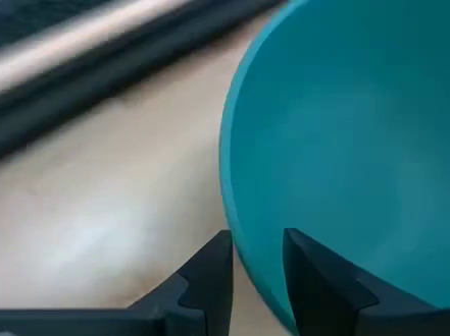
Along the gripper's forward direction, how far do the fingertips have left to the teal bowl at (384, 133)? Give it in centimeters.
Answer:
6.6 centimeters.
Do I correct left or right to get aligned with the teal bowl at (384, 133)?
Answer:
Right.
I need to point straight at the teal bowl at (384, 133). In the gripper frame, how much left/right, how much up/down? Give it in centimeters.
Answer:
Right 6.8 centimeters; up 2.4 centimeters.
